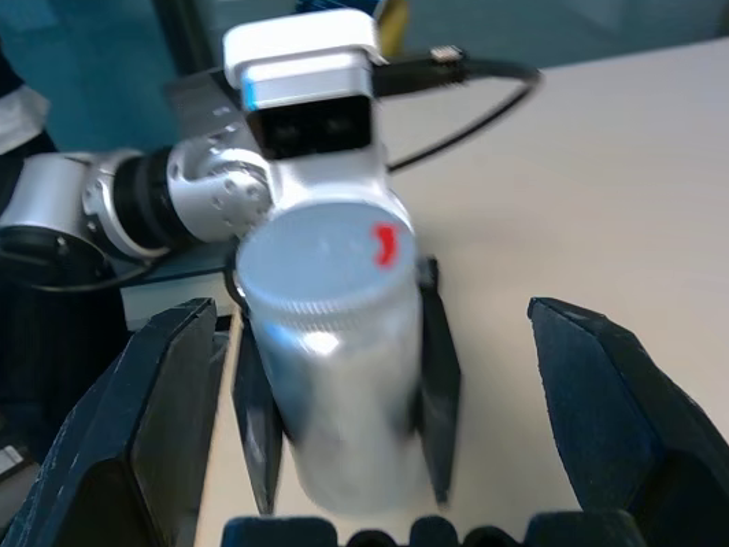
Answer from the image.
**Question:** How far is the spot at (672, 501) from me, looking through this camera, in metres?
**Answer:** Roughly 0.079 metres.

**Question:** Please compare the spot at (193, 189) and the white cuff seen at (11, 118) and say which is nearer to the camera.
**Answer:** Pretty sure it's the spot at (193, 189).

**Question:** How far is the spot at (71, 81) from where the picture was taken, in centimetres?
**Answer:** That's 98.2 centimetres.

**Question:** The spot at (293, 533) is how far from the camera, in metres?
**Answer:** Depth: 0.060 metres.

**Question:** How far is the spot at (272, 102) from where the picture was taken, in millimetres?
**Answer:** The spot at (272, 102) sits about 183 millimetres away.

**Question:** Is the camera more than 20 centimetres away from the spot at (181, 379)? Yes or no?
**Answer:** No

